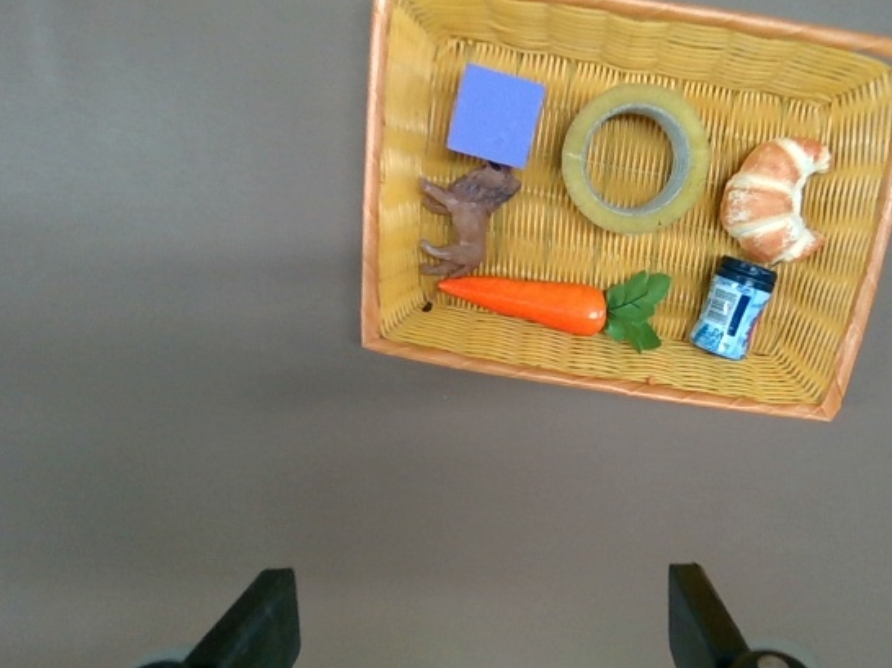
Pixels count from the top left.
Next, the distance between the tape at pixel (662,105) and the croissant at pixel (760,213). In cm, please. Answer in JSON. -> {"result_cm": 11.2}
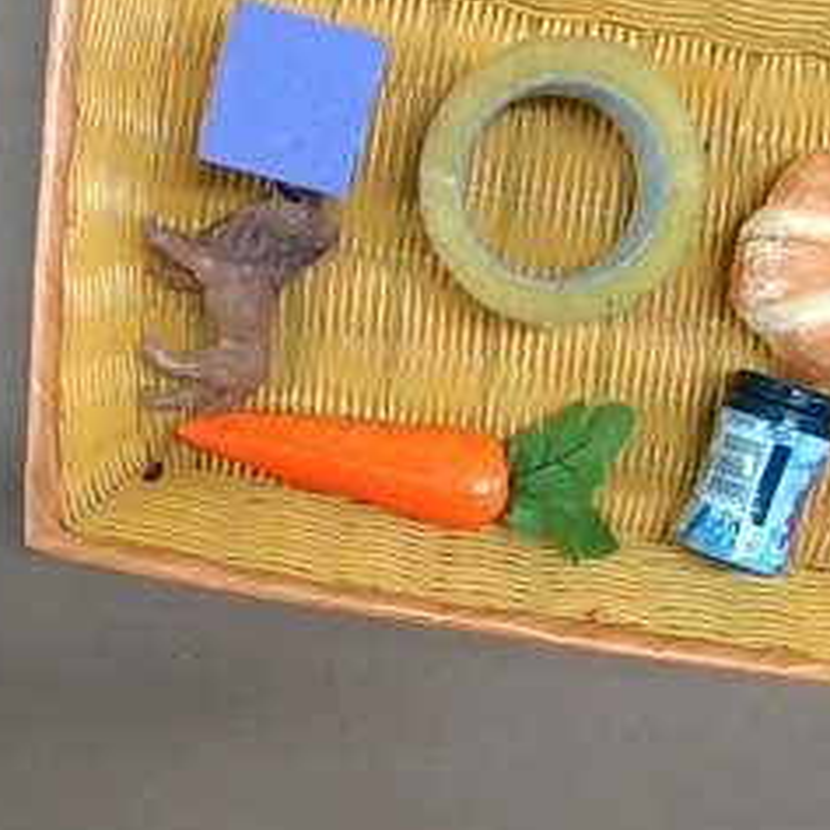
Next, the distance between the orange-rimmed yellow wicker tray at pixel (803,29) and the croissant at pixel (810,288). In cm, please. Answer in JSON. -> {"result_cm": 10.6}
